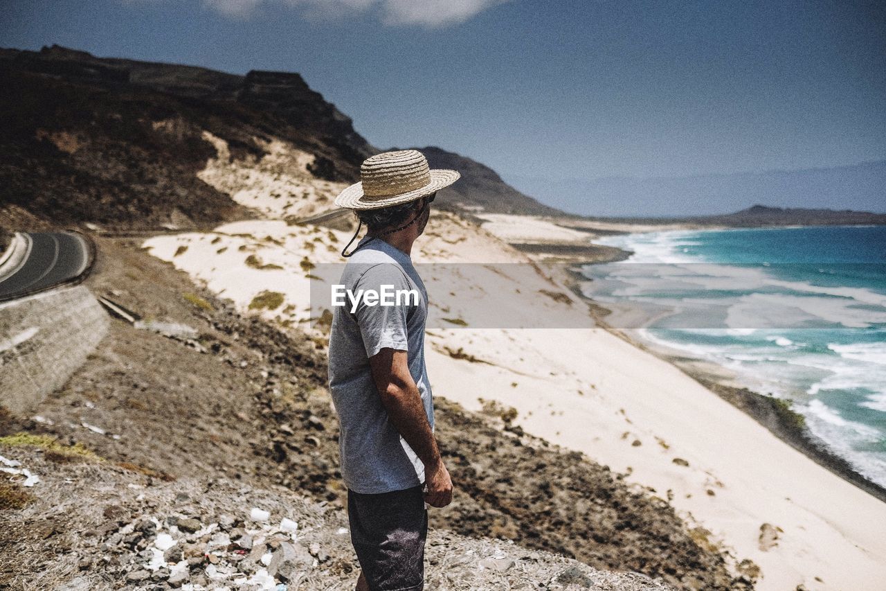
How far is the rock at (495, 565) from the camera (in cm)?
413.3
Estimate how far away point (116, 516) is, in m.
3.686
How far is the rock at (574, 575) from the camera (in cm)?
387.7
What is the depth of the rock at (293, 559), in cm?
380.1
